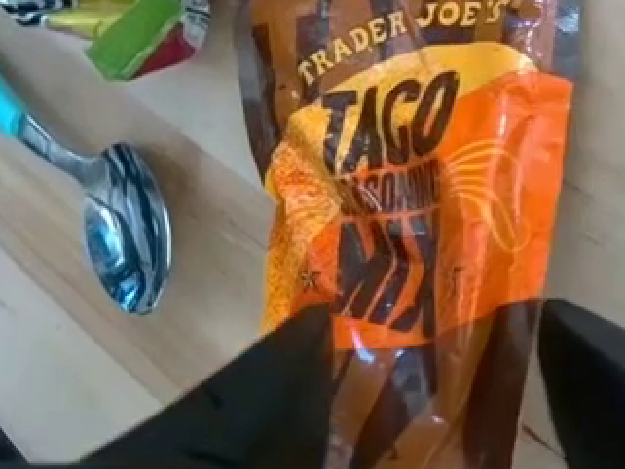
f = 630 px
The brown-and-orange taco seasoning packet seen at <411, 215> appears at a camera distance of 104mm.
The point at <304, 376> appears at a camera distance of 82mm.
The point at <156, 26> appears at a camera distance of 140mm.
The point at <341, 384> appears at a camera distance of 106mm.
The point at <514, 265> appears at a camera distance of 96mm.
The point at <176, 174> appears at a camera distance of 179mm.
